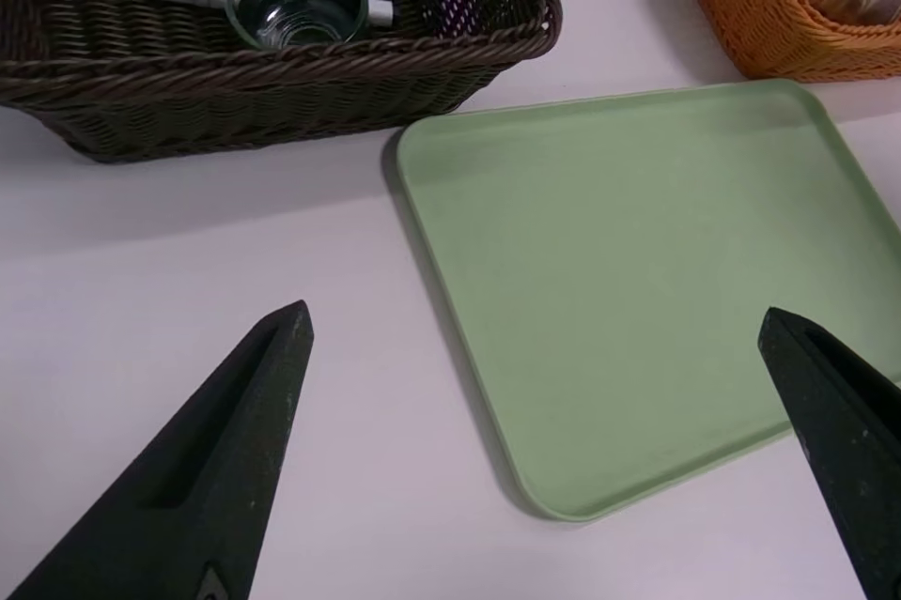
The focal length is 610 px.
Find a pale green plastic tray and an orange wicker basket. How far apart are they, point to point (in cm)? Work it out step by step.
Pale green plastic tray: at (632, 217), depth ≈ 42.4 cm
Orange wicker basket: at (783, 40), depth ≈ 46.3 cm
Gap in the image plane ≈ 19.2 cm
Depth gap = 46.3 - 42.4 = 3.9 cm
Total distance = √(gap in the image plane² + depth gap²) = √(19.2² + 3.9²) = 19.6 cm
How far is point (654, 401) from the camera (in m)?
0.372
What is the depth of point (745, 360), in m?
0.403
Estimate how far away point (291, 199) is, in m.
0.363
